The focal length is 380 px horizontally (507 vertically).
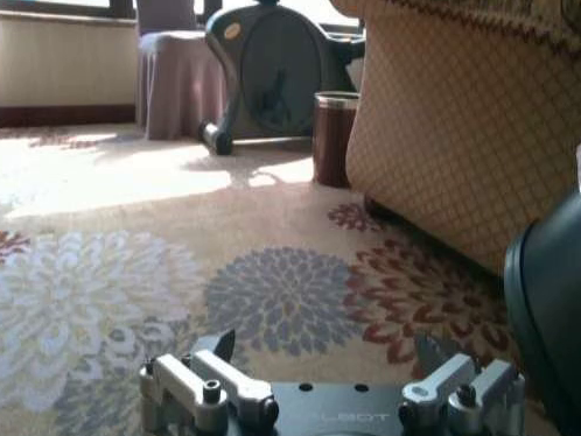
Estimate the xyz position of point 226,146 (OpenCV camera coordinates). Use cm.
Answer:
(-29.7, -25.6, 181.0)

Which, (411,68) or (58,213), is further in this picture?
(58,213)

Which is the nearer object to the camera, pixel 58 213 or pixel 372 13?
pixel 372 13

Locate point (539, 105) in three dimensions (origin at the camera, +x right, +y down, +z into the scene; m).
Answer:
(0.464, -0.157, 0.682)

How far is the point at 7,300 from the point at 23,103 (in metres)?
1.90

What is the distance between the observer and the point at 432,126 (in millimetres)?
909

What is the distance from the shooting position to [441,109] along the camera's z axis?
88.5 centimetres

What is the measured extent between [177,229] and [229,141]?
0.79m

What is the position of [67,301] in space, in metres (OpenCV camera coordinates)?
(-0.446, 0.125, 0.777)

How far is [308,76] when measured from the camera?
2.05 m

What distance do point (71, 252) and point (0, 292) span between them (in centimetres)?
17.3

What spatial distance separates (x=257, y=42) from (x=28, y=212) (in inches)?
46.23

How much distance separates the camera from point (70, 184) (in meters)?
1.40

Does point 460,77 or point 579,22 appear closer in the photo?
point 579,22

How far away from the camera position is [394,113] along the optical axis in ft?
3.37

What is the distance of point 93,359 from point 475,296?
2.473 feet

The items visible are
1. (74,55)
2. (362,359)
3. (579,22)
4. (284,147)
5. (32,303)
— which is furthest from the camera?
(74,55)

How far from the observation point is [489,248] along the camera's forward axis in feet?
2.54

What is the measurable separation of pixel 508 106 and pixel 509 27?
222 mm

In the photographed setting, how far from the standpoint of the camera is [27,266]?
0.89 meters

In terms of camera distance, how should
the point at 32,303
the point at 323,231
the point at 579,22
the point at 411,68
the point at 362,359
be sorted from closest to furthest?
the point at 579,22, the point at 362,359, the point at 32,303, the point at 411,68, the point at 323,231

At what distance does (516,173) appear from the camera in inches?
28.37

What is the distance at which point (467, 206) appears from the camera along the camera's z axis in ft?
2.68
